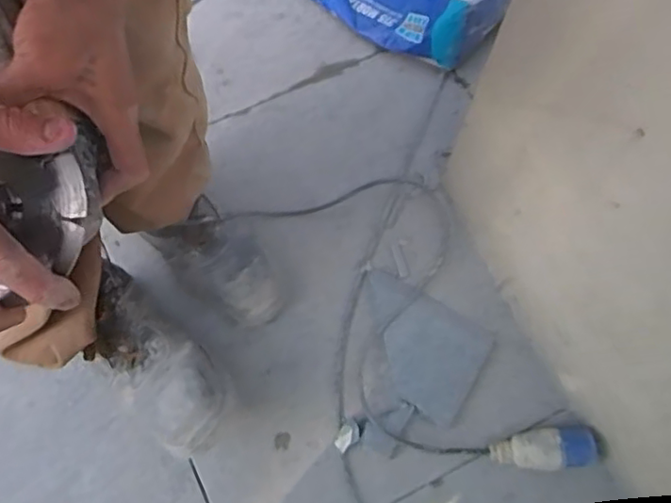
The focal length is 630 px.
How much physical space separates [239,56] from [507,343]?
0.591 meters

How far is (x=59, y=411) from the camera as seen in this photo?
79.4 cm

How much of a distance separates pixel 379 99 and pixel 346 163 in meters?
0.129

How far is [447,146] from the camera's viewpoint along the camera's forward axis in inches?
36.57

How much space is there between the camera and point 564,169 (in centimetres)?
61.0

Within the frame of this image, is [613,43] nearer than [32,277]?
No

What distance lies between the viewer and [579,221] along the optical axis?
2.044 ft

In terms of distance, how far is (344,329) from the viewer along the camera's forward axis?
83.0 centimetres

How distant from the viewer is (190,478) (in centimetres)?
78.4

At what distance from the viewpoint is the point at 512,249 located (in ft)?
2.564

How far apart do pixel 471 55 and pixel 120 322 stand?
2.163 feet

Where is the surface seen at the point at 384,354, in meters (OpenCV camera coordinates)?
(0.064, 0.133, 0.814)

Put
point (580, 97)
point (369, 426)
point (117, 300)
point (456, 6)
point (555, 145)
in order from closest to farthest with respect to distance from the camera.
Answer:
point (580, 97)
point (555, 145)
point (117, 300)
point (369, 426)
point (456, 6)

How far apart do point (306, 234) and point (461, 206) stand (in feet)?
0.721

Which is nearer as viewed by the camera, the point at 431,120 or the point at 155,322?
the point at 155,322

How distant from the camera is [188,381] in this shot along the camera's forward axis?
0.661m

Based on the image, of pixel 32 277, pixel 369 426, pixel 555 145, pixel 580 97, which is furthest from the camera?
pixel 369 426

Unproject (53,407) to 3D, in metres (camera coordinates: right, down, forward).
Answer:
(-0.365, 0.202, 0.795)

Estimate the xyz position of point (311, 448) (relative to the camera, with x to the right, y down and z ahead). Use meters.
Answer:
(-0.030, 0.244, 0.774)

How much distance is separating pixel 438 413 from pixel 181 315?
363 mm

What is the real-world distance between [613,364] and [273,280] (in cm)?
40.3

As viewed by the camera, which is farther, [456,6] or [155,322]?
[456,6]

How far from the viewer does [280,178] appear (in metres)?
0.930
